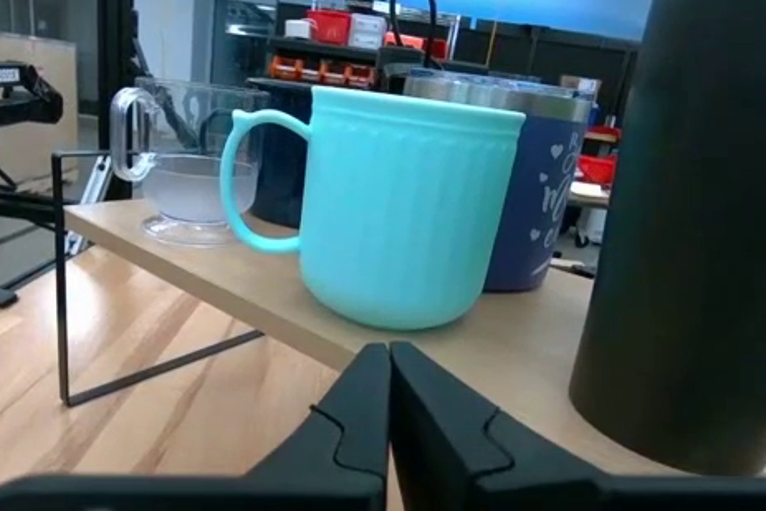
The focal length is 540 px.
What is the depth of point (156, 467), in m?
0.336
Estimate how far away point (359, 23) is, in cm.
235.1
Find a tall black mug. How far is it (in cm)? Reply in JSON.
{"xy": [725, 296], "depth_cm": 14.1}
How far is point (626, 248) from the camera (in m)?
0.160
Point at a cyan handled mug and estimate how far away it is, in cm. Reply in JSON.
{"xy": [409, 161], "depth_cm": 18.7}
